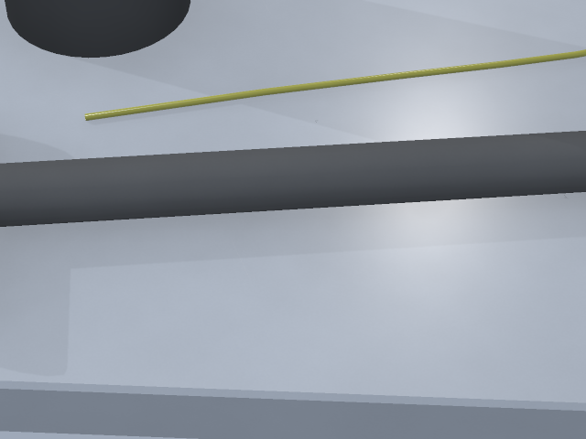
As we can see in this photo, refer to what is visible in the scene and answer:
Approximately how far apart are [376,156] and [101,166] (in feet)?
0.35

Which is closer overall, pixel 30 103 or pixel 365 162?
pixel 365 162

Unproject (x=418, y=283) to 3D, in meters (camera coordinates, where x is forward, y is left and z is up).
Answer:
(0.496, -0.048, -0.024)

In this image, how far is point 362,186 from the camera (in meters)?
0.51

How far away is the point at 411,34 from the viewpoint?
607mm

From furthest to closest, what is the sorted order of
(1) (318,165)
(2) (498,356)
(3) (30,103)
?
1. (3) (30,103)
2. (1) (318,165)
3. (2) (498,356)

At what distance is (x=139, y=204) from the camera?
503 millimetres

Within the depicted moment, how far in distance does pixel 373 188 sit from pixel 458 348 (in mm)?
75

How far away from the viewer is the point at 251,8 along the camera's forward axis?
24.38 inches

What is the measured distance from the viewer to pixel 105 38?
1.918 ft

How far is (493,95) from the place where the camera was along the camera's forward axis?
1.889 ft

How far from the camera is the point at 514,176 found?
512 mm

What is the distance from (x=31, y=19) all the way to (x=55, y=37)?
14mm

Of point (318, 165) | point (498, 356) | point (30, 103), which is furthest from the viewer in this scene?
point (30, 103)

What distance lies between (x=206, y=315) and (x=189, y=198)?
0.160ft

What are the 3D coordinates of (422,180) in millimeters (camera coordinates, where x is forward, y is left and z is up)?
(509, -51, 15)

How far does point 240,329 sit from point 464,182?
108 millimetres

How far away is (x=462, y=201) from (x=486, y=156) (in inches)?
0.99

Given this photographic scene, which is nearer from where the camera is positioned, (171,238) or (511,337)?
(511,337)

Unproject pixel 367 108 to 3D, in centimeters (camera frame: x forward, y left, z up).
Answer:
(56.9, -3.3, 4.9)

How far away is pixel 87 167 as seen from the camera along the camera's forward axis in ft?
1.65

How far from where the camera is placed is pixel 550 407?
0.46 meters
